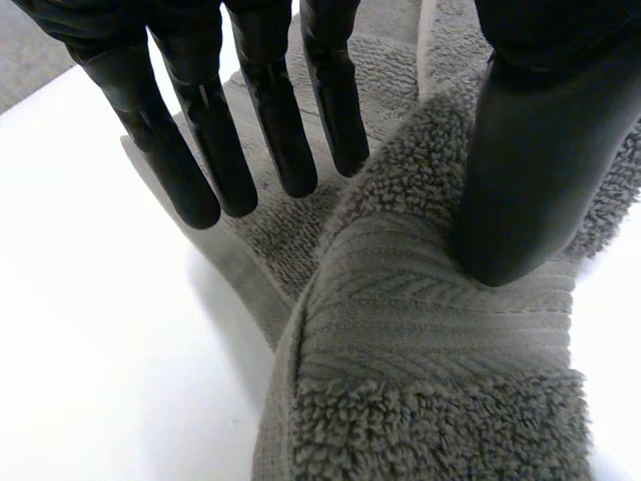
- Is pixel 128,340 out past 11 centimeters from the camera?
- yes
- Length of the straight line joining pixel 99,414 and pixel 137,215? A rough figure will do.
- Roughly 15 centimeters in a straight line.
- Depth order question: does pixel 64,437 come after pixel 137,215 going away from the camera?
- no
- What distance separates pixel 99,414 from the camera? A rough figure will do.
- 23 centimeters.
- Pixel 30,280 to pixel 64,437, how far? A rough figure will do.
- Approximately 14 centimeters.
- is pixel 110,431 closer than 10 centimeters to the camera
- no
